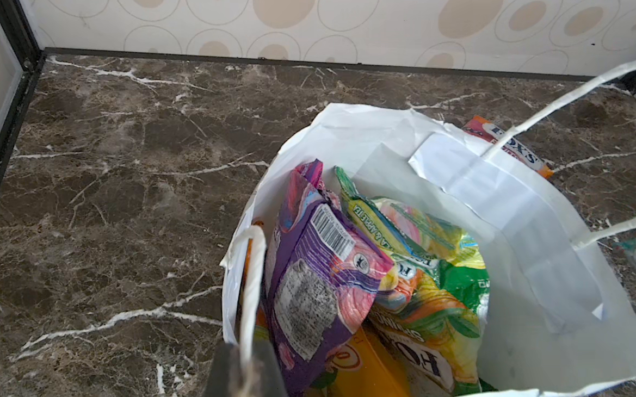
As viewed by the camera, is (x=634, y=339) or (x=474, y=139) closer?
(x=634, y=339)

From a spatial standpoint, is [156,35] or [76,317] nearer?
[76,317]

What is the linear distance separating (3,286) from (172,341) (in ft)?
0.665

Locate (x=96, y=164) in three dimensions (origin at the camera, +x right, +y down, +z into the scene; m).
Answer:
(-0.308, -0.043, 0.455)

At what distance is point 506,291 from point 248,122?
0.394 m

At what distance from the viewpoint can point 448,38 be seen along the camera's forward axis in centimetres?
72.3

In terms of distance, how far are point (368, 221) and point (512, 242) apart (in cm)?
10.7

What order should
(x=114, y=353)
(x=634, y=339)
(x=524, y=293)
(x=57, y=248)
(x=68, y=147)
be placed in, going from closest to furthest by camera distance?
(x=634, y=339), (x=524, y=293), (x=114, y=353), (x=57, y=248), (x=68, y=147)

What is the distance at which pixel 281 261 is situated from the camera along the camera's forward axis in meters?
0.276

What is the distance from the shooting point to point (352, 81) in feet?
2.188

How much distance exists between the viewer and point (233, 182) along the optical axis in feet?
1.659

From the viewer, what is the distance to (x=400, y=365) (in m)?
0.296

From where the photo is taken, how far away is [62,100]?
0.484 m

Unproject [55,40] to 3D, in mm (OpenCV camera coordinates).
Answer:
(-456, -256, 535)

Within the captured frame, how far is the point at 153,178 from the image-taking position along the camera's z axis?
47.2cm

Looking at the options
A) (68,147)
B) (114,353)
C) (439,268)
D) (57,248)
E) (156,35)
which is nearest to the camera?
(439,268)

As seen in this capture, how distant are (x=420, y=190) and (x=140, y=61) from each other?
19.70 inches

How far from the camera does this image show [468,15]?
2.264ft

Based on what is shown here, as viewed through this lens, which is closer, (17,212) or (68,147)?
(17,212)

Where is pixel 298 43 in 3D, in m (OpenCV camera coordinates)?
(-0.037, -0.270, 0.660)

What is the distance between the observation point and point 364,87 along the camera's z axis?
2.186ft

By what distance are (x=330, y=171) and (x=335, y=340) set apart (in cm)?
11.4

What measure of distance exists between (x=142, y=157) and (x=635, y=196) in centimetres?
77.3
